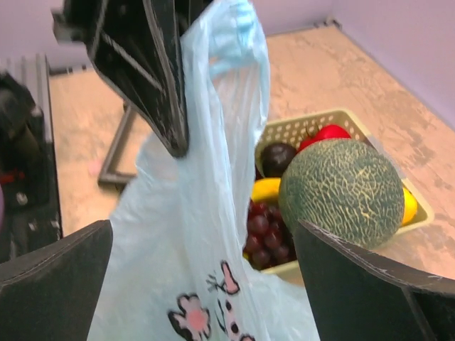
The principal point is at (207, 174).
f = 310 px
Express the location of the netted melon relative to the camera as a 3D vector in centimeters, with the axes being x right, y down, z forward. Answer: (11.6, 1.5, 26.8)
